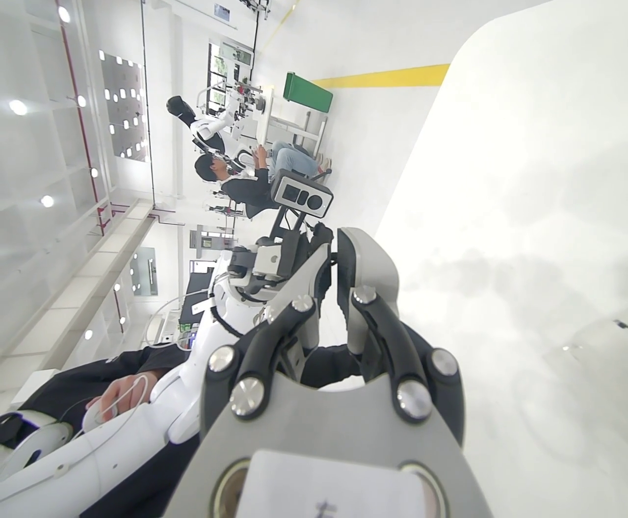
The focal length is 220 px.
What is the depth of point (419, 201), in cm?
36.4
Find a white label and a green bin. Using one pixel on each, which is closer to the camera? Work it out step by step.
White label: at (284, 484), depth ≈ 4.3 cm
Green bin: at (300, 90), depth ≈ 214.5 cm
Depths: 4.3 < 214.5
Closer: white label
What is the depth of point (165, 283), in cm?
556.2
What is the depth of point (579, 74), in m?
0.210
